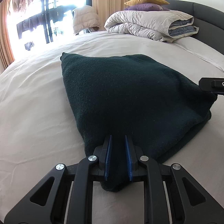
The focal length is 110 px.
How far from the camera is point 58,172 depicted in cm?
5.8

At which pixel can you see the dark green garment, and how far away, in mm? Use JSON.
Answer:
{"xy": [135, 103], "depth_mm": 132}

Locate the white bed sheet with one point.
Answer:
(26, 112)

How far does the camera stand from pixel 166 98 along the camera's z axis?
144mm

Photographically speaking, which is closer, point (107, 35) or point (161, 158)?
point (161, 158)

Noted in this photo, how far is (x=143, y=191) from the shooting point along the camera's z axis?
91mm

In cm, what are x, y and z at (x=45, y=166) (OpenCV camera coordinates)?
(-9.0, 7.2, 10.7)

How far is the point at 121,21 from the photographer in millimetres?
830

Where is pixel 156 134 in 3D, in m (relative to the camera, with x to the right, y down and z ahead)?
(0.052, 0.028, 0.118)

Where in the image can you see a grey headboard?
(216, 22)

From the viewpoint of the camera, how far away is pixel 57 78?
250 millimetres

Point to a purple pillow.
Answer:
[145,6]

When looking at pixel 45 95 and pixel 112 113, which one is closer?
pixel 112 113

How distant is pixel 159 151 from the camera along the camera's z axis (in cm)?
10.6

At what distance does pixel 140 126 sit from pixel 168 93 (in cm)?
7.5

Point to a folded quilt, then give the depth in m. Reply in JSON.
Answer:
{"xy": [148, 24], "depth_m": 0.629}

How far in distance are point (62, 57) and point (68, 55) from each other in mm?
30

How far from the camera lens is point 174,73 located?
0.17 meters

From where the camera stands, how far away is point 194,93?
0.14 m

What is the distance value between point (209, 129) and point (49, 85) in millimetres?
371

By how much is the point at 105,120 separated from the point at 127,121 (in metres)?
0.03

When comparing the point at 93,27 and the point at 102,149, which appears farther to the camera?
the point at 93,27
